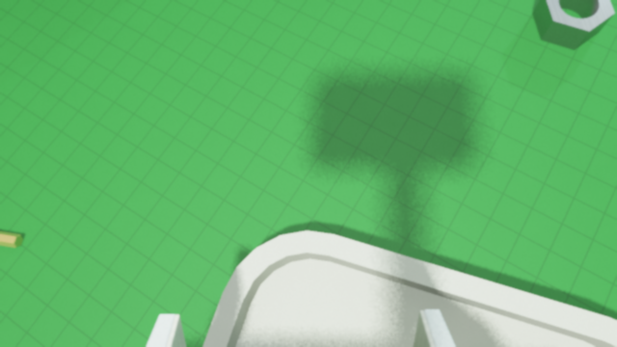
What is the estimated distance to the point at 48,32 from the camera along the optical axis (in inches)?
9.07

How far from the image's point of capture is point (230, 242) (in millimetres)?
186

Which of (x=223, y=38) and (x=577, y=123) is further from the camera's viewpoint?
(x=223, y=38)

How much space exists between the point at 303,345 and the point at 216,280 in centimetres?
4.2

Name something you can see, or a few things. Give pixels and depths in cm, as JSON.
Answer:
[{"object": "nut", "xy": [569, 27], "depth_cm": 19.3}]

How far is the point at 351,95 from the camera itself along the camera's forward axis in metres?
0.20

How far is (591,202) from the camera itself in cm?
18.0

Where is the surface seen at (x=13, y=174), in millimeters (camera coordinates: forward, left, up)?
(204, 132, -1)

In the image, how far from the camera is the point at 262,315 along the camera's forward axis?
17.2cm

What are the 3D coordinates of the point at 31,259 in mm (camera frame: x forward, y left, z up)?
(190, 115, -36)

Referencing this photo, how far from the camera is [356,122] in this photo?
20.0 cm

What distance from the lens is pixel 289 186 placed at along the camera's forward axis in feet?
0.63

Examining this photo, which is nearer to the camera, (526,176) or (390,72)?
(526,176)

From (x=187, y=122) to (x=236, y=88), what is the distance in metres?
0.03

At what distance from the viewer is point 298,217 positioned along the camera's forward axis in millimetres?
187

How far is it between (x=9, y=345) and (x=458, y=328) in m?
0.17

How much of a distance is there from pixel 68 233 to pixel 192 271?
0.187 ft

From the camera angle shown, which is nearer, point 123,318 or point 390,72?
point 123,318
